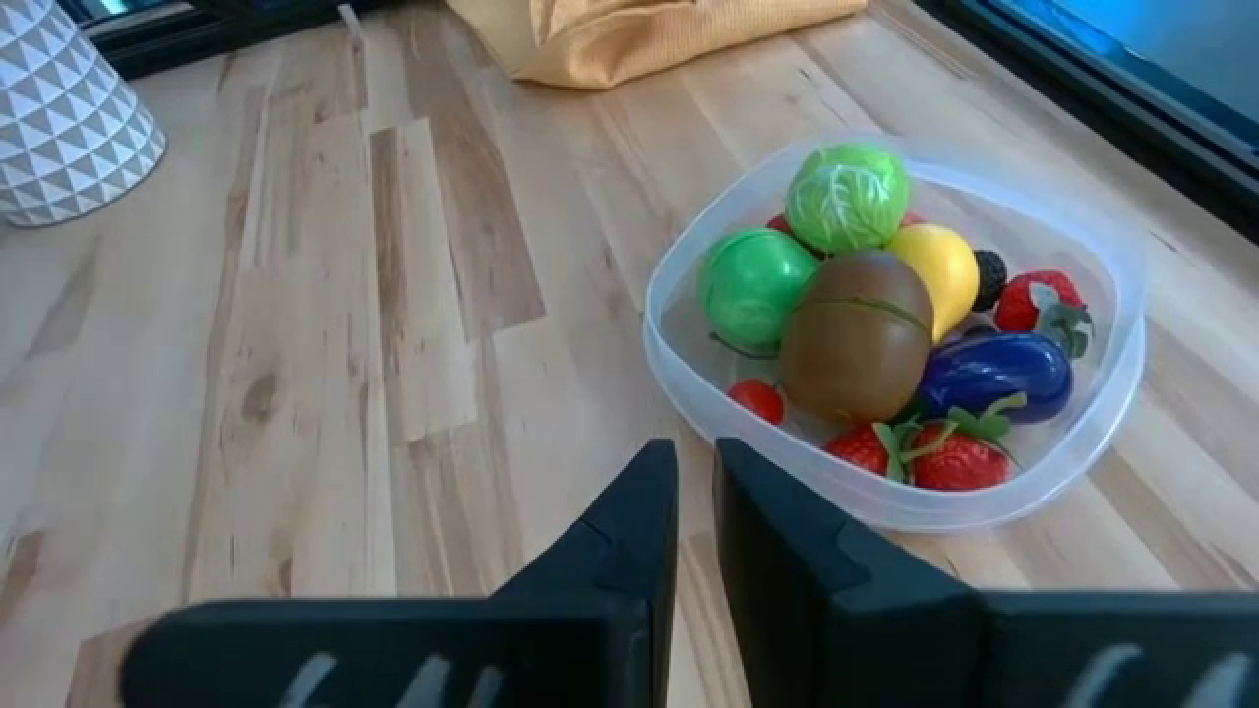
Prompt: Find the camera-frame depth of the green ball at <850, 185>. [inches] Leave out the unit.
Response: 9.9

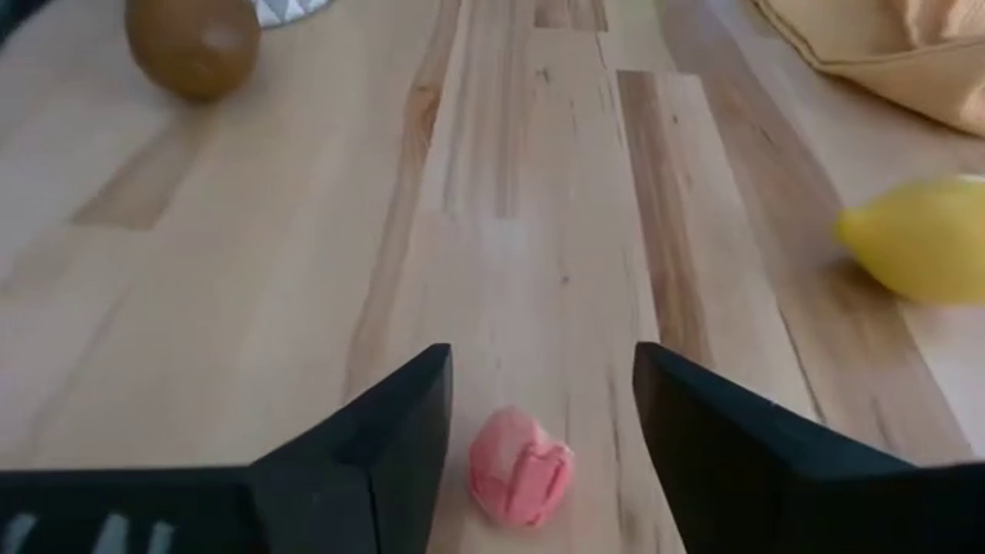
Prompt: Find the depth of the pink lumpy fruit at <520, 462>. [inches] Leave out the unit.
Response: 4.7

